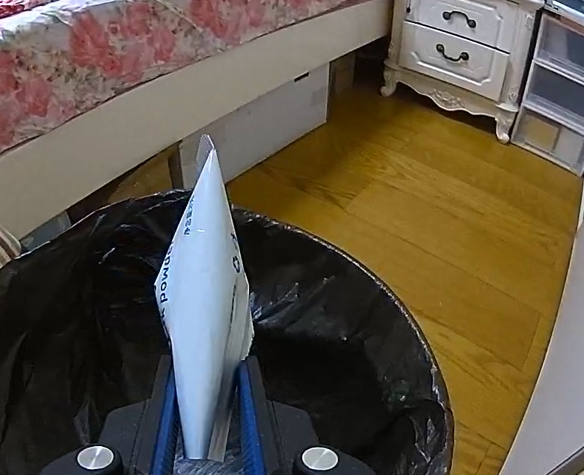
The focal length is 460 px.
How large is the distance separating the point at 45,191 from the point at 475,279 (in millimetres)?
953

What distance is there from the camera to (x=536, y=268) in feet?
3.54

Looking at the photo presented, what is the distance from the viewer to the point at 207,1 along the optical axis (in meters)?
0.83

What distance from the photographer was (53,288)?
263 millimetres

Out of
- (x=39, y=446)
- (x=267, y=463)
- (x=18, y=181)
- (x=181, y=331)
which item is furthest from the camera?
(x=18, y=181)

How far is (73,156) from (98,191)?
0.12 metres

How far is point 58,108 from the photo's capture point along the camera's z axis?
668 mm

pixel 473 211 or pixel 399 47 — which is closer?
pixel 473 211

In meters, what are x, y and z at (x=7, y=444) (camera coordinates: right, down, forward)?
(-0.169, 0.127, 0.217)

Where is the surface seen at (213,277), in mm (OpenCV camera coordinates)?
(-19, 10, 113)

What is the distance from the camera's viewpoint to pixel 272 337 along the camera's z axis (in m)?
0.28

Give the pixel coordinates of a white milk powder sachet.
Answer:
[204, 291]

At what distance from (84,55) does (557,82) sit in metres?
1.47

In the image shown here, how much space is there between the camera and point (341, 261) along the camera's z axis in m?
0.27

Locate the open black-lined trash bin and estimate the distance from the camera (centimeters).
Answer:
(357, 299), 25.6 centimeters

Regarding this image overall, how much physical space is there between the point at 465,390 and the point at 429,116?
111.8cm

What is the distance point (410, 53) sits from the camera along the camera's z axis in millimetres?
1555

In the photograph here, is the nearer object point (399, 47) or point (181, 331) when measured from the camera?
point (181, 331)

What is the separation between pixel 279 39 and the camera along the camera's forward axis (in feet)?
3.57
